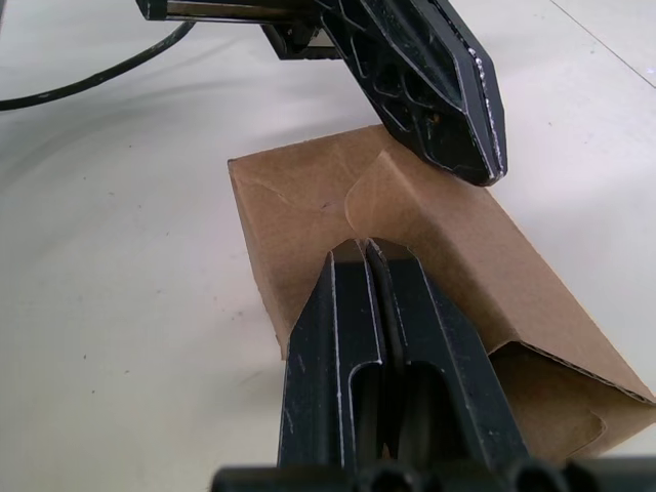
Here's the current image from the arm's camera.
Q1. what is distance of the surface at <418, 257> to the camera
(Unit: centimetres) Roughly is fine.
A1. 10 cm or so.

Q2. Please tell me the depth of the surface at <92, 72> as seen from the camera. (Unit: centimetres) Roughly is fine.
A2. It's about 22 cm away.

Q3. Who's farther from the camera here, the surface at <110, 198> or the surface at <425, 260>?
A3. The surface at <110, 198>, I'd say.

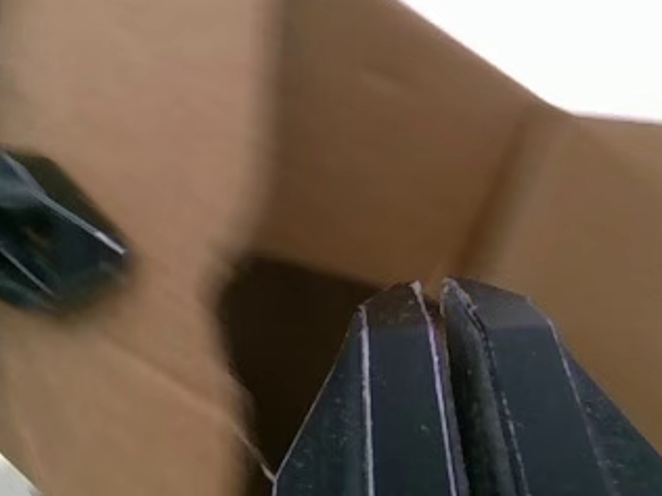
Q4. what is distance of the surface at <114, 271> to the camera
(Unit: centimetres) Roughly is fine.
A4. 13 cm or so.

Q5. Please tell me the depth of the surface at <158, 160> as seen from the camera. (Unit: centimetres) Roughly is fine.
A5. It's about 12 cm away.

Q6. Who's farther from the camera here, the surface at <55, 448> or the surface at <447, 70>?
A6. The surface at <55, 448>, I'd say.

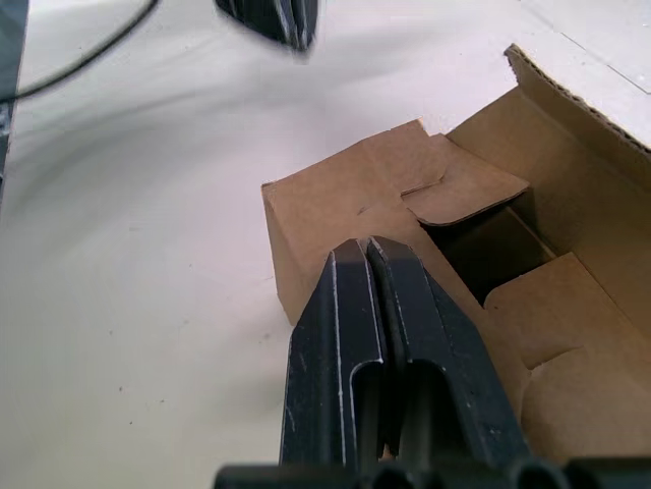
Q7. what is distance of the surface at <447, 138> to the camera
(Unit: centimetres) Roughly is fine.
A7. 14 cm or so.

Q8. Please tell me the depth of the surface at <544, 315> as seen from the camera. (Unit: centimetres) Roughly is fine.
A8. It's about 9 cm away.

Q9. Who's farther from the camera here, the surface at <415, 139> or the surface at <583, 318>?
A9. The surface at <415, 139>, I'd say.

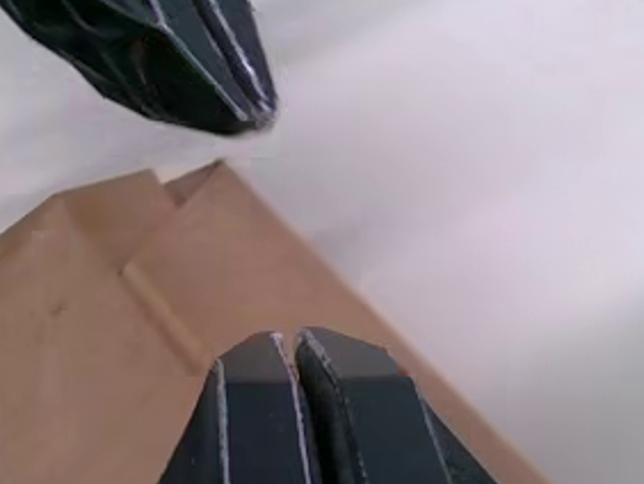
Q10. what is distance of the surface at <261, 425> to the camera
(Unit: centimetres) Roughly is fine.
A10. 7 cm or so.

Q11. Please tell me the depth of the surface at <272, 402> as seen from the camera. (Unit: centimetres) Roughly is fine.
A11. It's about 7 cm away.

